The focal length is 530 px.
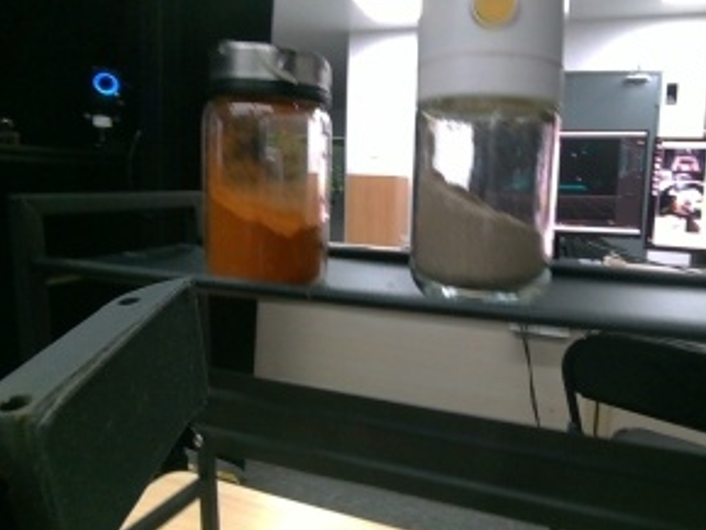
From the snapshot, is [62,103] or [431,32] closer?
[431,32]

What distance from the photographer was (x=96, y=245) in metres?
1.550

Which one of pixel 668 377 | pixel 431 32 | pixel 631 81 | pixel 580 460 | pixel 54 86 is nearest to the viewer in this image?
pixel 431 32

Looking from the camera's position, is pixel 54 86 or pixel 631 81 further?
pixel 631 81

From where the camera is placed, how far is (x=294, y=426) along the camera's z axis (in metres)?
0.349

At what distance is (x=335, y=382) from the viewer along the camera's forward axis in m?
1.811

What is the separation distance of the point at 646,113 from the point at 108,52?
282.4 cm

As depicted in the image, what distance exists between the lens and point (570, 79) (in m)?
3.183

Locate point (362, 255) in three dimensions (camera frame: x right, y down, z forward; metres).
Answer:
(0.007, -0.006, 0.341)

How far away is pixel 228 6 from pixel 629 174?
1.363 metres

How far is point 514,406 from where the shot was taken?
5.086 ft

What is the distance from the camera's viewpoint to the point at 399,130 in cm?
382.3

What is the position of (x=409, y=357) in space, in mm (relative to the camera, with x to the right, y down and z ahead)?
(183, 295, 1684)

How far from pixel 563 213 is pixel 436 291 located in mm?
1721

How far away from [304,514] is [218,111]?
0.524 m

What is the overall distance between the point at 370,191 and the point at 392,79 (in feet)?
2.728

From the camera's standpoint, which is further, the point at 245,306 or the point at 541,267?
the point at 245,306

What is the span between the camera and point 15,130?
131.6cm

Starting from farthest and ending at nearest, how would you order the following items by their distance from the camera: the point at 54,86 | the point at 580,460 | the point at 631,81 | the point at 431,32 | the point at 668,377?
the point at 631,81
the point at 54,86
the point at 668,377
the point at 580,460
the point at 431,32

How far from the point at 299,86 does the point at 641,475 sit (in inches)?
10.07

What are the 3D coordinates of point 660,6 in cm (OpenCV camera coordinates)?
(178.9, -151.0, 288.3)

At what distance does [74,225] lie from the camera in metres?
1.479

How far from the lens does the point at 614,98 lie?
3.057 meters
